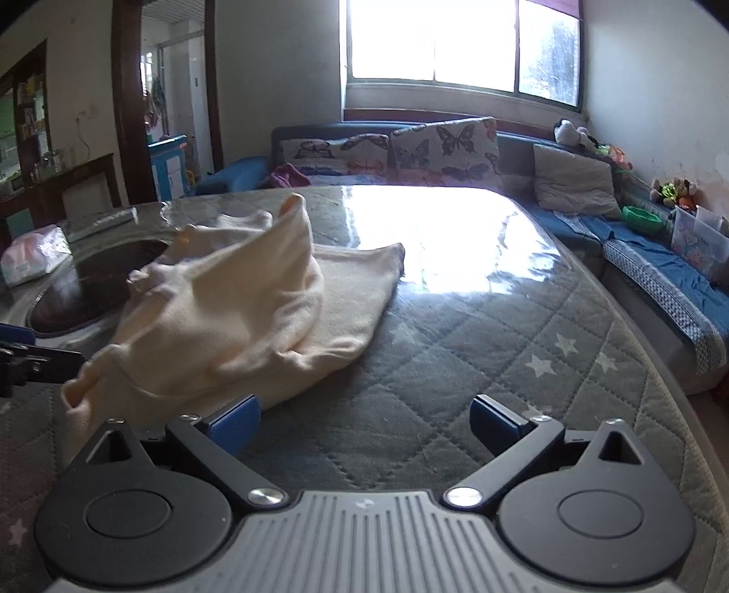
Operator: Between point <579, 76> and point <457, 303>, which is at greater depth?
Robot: point <579, 76>
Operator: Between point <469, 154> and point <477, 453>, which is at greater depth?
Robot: point <469, 154>
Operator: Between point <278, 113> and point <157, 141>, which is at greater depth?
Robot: point <157, 141>
